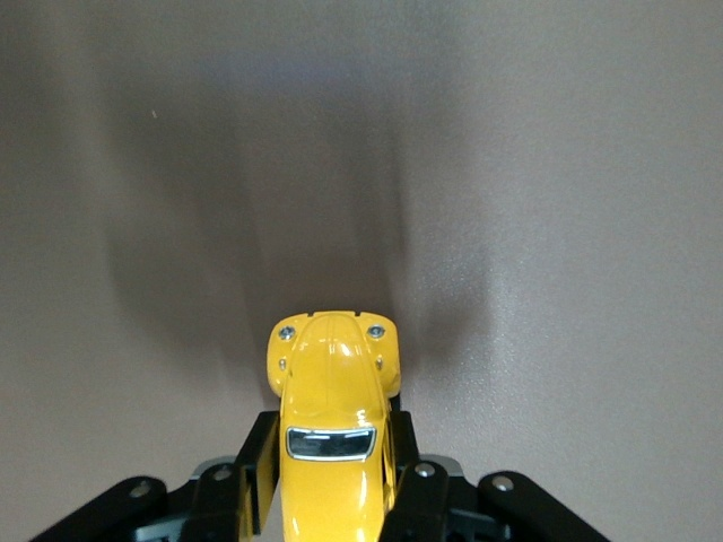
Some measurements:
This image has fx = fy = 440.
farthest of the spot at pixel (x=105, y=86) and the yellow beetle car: The spot at pixel (x=105, y=86)
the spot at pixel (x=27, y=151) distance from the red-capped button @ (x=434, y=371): Not visible
